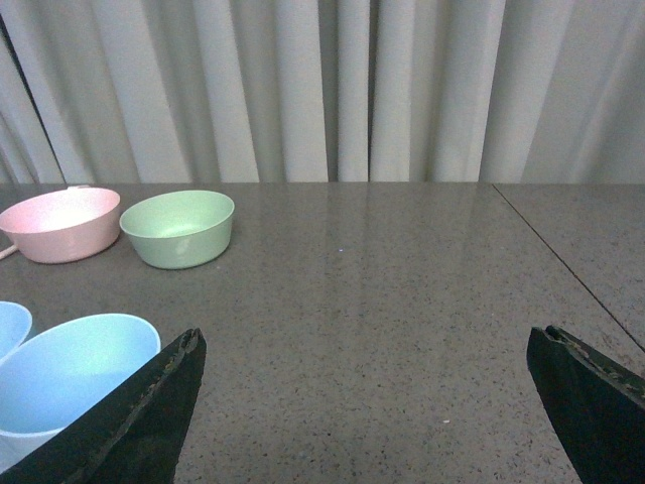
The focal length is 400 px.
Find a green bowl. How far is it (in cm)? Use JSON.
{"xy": [194, 242], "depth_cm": 39.6}
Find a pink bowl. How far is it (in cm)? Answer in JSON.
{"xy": [82, 229], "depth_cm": 41.4}
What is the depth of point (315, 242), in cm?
46.6
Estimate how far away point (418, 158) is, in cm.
64.2
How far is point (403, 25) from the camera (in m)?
0.517
